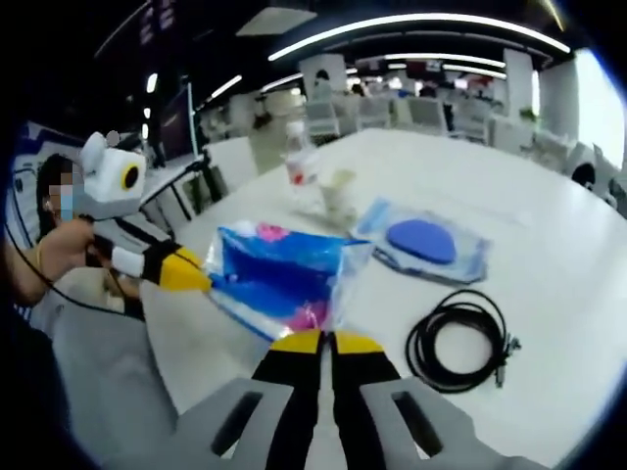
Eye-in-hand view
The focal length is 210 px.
Ranking point (265,275) and point (394,377) by distance from the camera, which comes out farther? Tell me briefly.
It's point (265,275).
Calculate the distance from point (265,275) to point (333,322). Tell me briefly.
About 2.8in.
Tell me the distance between point (327,133) and point (361,101). Tell me briefly.
roughly 27.7in
What is the range offset of point (327,133) behind point (361,101)? Tell me briefly.
14.5in behind.
What's the distance to point (362,110) from the camera position? Tell me briefly.
About 97.1in.
which of point (454,360) and point (333,322) does the camera see from farther away
Tell me briefly.
Point (454,360) is further away.
For the log: distance between point (454,360) and point (362,110)? Tell me briefly.
Somewhere around 119.5in.
